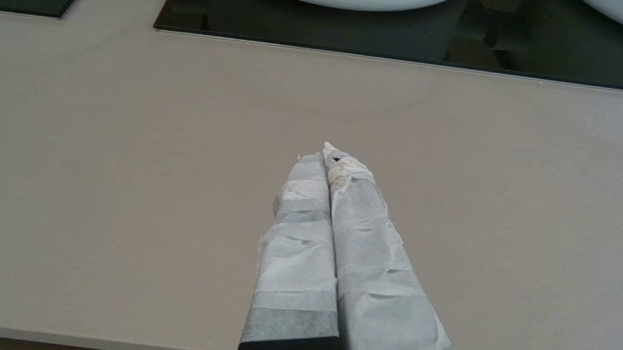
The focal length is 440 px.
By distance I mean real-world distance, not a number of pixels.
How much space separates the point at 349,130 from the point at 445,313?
0.141 meters

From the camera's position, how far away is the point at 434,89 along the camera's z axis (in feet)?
1.181

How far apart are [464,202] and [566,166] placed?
90mm

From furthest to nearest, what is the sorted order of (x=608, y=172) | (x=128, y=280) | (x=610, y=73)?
1. (x=610, y=73)
2. (x=608, y=172)
3. (x=128, y=280)

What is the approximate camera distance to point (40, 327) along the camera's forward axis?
0.714 ft

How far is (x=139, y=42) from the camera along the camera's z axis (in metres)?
0.365

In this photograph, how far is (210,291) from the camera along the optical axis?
0.783 feet

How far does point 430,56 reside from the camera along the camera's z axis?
38.3cm

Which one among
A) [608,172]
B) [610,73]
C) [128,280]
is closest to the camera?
[128,280]

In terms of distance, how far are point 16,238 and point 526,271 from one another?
0.984 feet

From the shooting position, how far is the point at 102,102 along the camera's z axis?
0.319 metres

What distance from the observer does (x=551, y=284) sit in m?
0.263

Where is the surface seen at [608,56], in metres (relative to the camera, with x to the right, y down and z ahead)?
(0.264, -0.106, 0.406)

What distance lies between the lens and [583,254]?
0.278 meters

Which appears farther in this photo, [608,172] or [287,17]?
[287,17]

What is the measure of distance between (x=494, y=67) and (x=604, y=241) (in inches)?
6.57

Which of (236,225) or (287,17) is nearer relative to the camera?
(236,225)

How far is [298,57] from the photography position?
1.207 ft

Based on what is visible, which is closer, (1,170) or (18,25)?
(1,170)

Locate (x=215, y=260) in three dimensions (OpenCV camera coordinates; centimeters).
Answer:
(-5.5, 4.9, 25.1)

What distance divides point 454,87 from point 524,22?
0.131m

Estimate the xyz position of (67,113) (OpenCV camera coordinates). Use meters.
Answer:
(-0.176, -0.044, 0.310)

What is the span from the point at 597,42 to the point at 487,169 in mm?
209
